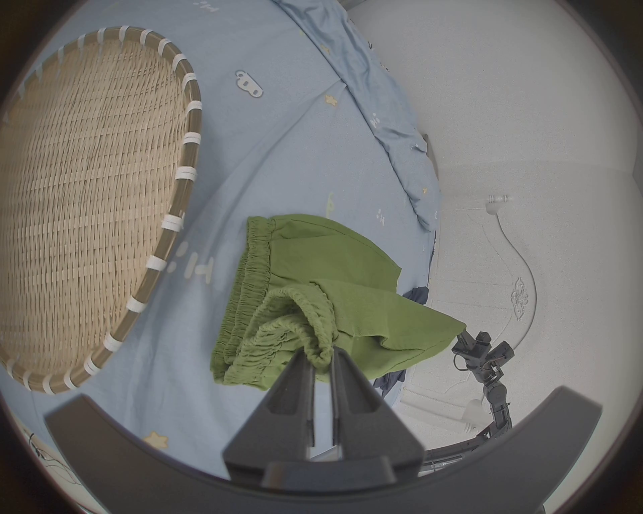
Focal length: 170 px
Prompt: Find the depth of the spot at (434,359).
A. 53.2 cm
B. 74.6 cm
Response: B.

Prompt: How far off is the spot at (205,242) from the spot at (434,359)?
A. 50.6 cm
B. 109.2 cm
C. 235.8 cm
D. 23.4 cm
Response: B.

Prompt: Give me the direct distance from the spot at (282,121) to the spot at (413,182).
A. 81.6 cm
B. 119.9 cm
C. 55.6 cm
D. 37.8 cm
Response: C.

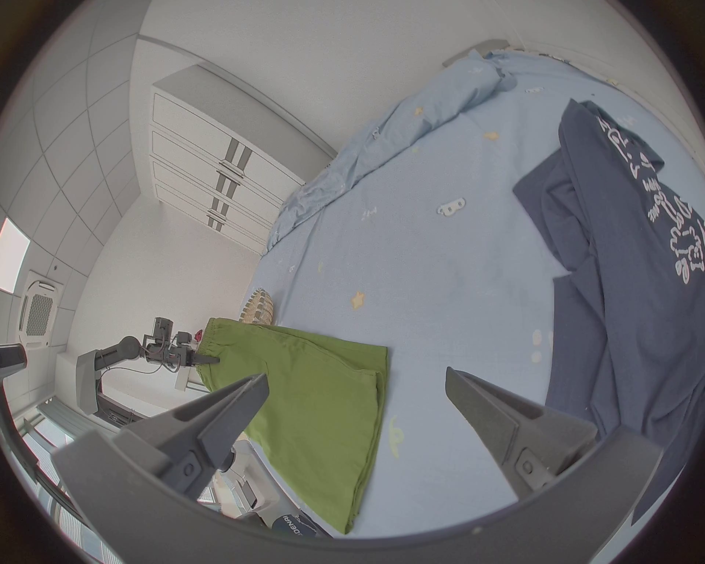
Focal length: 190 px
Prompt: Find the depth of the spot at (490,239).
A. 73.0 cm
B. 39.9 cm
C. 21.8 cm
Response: C.

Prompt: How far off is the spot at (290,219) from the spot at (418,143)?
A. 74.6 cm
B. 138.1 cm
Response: A.

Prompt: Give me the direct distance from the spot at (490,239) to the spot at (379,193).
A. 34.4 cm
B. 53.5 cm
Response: A.

